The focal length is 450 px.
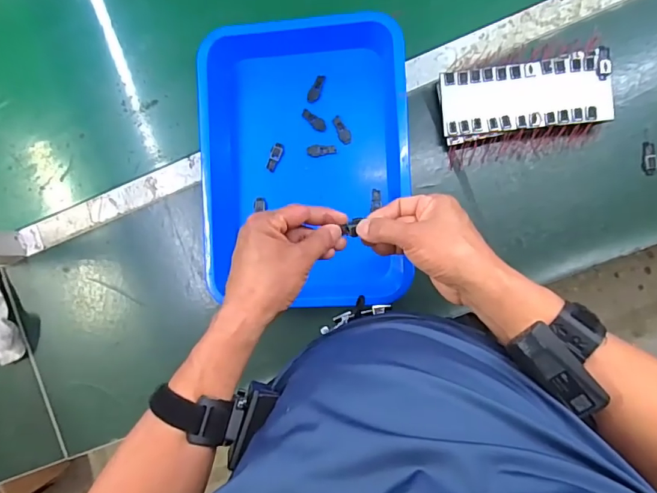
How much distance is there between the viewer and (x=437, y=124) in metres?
0.607

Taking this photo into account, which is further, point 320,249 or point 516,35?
point 516,35

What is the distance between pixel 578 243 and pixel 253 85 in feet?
1.540

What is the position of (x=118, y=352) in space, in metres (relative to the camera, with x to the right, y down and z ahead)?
(-0.304, 0.152, 0.650)

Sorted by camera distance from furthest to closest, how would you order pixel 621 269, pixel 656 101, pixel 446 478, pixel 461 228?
pixel 621 269 → pixel 656 101 → pixel 461 228 → pixel 446 478

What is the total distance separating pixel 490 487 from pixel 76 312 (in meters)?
0.592

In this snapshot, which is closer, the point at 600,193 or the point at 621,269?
the point at 600,193

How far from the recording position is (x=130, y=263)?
64.1 cm

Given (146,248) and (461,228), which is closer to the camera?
(461,228)

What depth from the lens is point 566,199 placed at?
0.584 metres

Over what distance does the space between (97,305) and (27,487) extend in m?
0.952

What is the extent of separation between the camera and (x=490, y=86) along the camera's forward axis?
568 mm

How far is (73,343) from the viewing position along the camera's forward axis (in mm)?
647

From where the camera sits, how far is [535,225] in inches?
23.21

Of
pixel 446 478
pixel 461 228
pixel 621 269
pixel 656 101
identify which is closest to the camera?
pixel 446 478

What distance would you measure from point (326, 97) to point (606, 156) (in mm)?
364

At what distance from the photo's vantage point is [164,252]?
0.637m

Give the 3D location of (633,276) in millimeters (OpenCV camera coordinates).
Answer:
(836, 83, 1264)

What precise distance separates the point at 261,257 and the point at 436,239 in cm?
15.1

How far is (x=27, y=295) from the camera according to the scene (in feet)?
2.156

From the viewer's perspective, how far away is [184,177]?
63.9cm

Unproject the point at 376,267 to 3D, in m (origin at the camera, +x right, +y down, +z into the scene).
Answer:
(0.065, 0.028, 0.617)

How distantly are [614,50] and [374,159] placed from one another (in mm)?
326
